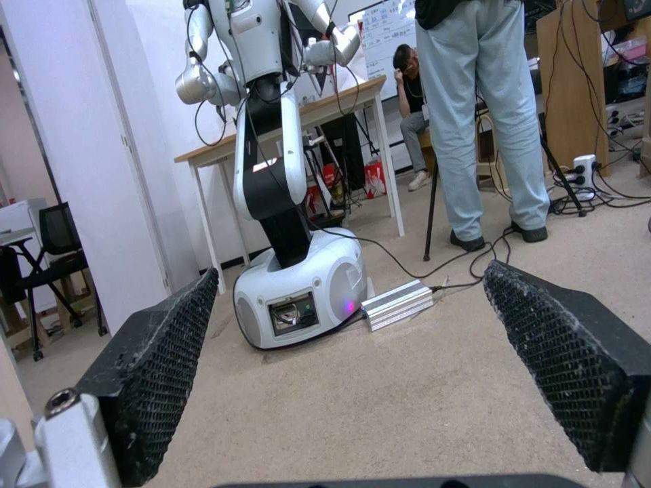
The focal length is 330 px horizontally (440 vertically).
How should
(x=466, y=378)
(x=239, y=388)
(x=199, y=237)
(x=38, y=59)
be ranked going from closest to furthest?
(x=466, y=378) → (x=239, y=388) → (x=38, y=59) → (x=199, y=237)

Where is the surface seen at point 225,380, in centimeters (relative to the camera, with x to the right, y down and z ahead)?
(-36.2, 36.5, 120.5)

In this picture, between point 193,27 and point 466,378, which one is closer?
point 466,378

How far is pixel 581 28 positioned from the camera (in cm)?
177.9

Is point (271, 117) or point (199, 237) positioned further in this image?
point (199, 237)

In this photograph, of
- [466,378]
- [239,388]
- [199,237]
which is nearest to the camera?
[466,378]

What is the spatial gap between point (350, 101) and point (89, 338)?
2.179 m

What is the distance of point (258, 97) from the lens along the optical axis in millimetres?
1388

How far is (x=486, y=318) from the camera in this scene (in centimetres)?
103.3

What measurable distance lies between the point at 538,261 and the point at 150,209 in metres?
2.290

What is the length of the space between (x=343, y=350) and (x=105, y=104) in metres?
1.855

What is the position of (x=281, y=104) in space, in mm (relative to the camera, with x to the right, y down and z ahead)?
(-180, -443, 1367)

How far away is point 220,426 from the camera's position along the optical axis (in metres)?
0.989

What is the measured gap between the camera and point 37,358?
2.294m

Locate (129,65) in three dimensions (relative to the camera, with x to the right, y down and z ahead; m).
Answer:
(-1.399, -0.976, 2.347)

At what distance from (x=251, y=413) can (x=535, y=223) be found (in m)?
1.250

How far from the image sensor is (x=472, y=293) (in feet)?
3.887

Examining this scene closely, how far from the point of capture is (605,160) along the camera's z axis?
5.847ft

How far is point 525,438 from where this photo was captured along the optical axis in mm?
654

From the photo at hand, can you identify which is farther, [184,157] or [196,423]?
[184,157]

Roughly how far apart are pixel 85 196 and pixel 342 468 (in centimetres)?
204.5

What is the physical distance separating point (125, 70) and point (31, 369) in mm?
1630

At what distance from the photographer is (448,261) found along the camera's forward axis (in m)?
1.475
